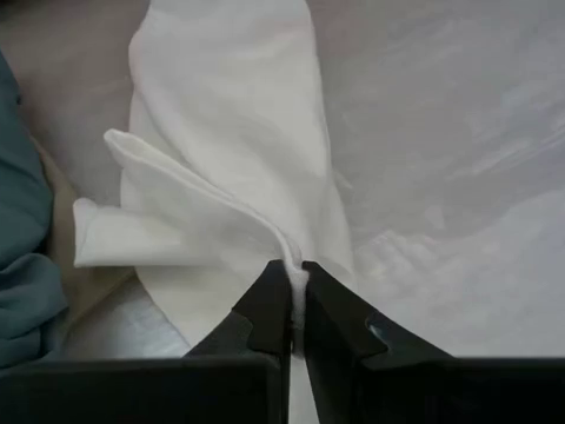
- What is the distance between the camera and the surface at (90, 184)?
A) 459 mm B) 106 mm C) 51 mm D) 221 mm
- D
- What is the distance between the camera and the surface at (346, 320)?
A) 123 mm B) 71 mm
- B
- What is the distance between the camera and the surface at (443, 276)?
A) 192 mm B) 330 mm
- A
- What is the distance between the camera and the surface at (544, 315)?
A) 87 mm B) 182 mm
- B
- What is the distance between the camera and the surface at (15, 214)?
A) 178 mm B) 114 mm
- A
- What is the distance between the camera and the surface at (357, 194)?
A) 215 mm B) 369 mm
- A
